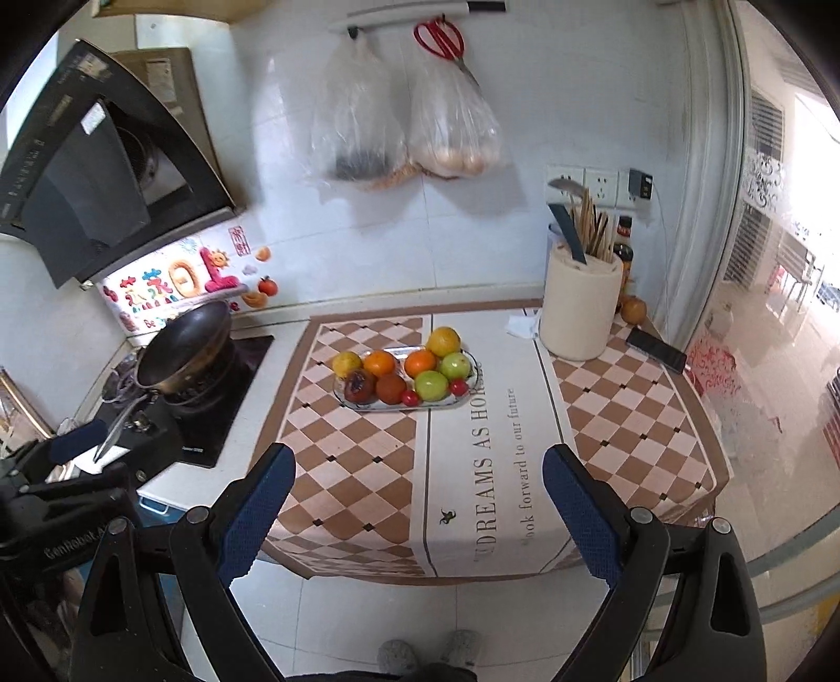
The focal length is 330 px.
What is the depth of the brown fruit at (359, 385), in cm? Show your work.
Actual size: about 6.4 cm
Edge pixels: (356, 403), (363, 368)
Size in pixels = sqrt((363 - 356)^2 + (403 - 368)^2) = 36 px
Distance = focal length * actual size / size in pixels = 330 * 6.4 / 36 = 58.7 cm
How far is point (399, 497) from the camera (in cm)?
46.7
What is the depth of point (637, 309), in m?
0.65
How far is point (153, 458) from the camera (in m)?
0.11
